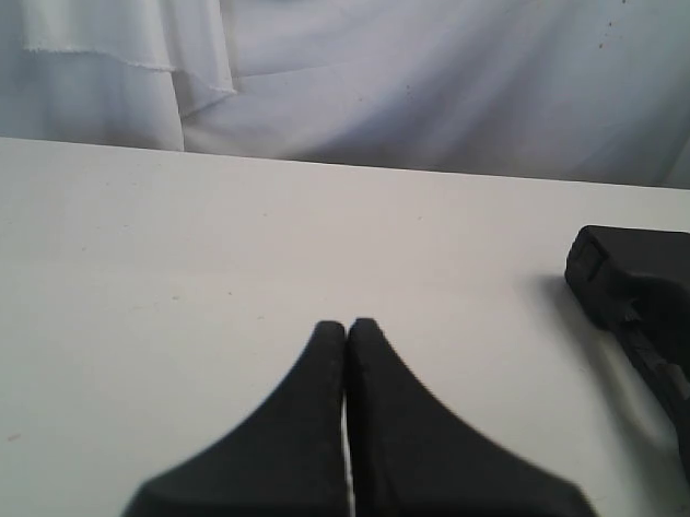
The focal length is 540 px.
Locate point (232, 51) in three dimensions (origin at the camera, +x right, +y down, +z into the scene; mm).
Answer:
(-177, -326, 839)

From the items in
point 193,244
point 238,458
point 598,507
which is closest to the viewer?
point 238,458

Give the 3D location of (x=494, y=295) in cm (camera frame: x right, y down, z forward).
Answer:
(13.1, 3.2, 47.5)

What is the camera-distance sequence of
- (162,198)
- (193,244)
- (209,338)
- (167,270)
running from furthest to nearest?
1. (162,198)
2. (193,244)
3. (167,270)
4. (209,338)

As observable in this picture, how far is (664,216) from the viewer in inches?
24.93

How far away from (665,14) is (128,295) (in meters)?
0.829

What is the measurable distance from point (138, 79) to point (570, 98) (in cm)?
67.1

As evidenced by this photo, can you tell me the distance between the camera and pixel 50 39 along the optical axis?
77.3cm

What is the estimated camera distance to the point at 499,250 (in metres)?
0.540

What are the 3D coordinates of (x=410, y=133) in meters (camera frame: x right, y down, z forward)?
(0.108, -0.206, 0.882)

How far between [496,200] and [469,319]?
0.241 meters

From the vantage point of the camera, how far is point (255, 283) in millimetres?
465

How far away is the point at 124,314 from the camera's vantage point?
0.420m

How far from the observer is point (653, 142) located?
884 millimetres

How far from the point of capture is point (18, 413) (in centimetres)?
33.6

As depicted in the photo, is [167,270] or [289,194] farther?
[289,194]

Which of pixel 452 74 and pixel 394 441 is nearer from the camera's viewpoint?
pixel 394 441

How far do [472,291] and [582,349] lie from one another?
98mm

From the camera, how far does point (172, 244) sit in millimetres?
509

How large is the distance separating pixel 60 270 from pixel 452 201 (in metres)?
0.410

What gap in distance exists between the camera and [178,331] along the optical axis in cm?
40.7

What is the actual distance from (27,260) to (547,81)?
0.754 metres

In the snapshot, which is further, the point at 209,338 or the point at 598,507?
the point at 209,338
